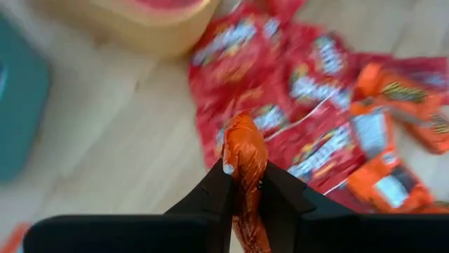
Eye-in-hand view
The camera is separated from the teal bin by 14.7 centimetres.
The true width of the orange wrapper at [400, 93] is 3.0 centimetres.
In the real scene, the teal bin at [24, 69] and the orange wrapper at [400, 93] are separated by 30.1 centimetres, point to point.
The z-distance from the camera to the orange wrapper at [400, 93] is 20.9 centimetres.
